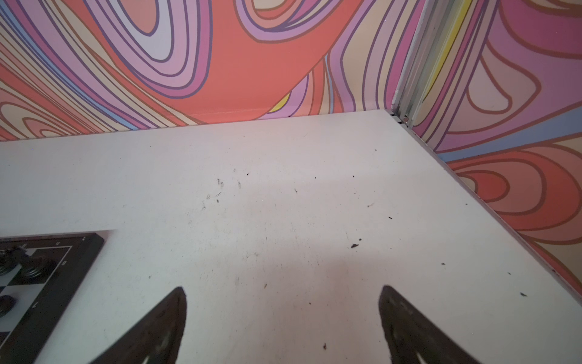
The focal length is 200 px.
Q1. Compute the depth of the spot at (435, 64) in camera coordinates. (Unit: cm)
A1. 34.8 centimeters.

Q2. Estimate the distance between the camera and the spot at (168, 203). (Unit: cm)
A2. 24.7 centimeters.

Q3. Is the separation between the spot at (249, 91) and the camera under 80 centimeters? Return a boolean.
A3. True

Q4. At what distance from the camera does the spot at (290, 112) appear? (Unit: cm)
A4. 41.4 centimeters.

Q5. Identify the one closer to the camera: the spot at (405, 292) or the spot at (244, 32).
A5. The spot at (405, 292).

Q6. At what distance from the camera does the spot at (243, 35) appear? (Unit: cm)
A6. 33.0 centimeters.

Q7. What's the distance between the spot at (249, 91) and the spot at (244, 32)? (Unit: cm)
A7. 8.6 centimeters.

